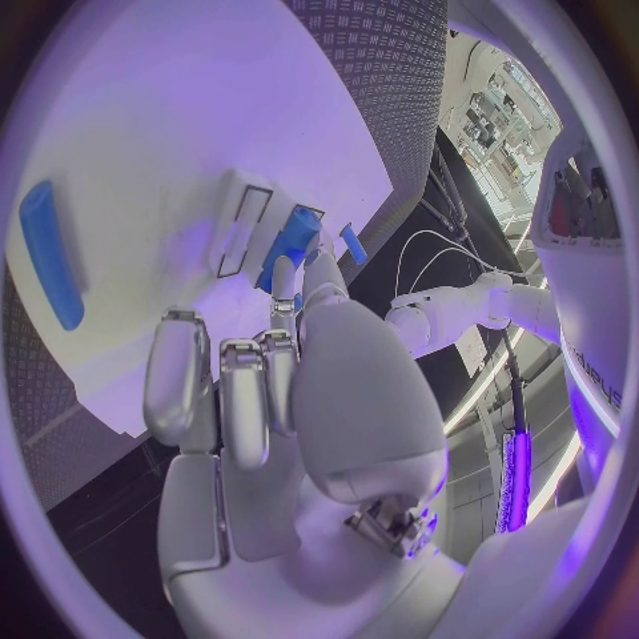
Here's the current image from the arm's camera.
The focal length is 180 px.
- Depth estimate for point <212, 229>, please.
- 0.089 m
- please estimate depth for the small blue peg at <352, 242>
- 0.209 m
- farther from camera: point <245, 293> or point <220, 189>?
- point <245, 293>
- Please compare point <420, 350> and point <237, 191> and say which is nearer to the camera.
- point <237, 191>
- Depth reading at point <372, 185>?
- 0.196 m
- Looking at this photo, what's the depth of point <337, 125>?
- 0.093 m
